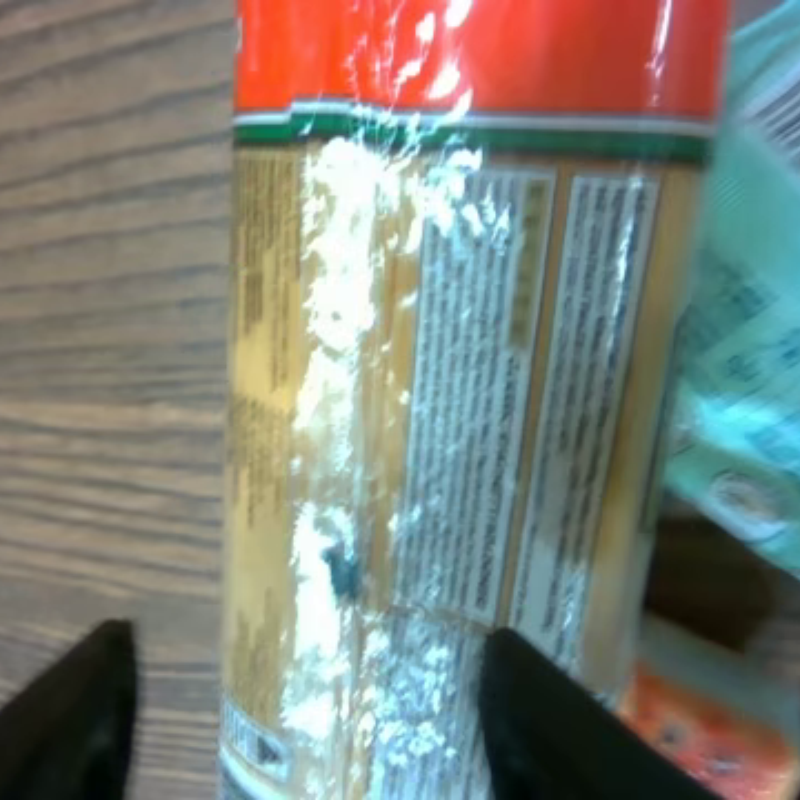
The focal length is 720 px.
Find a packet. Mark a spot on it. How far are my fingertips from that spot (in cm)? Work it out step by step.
Where the fingertips would meet: at (309, 661), depth ≈ 9.5 cm
Packet: at (474, 136), depth ≈ 9.7 cm
Forward = object depth − fingertip depth = 9.7 − 9.5 = 0.2 cm
Right of the fingertips ≈ 2.2 cm
Down from the fingertips ≈ -7.0 cm
Total distance = √(forward² + right² + down²) = √(0.2² + 2.2² + (-7.0)²) = 7.3 cm
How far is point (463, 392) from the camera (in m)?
0.11
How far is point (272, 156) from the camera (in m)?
0.12
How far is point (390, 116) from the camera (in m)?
0.10
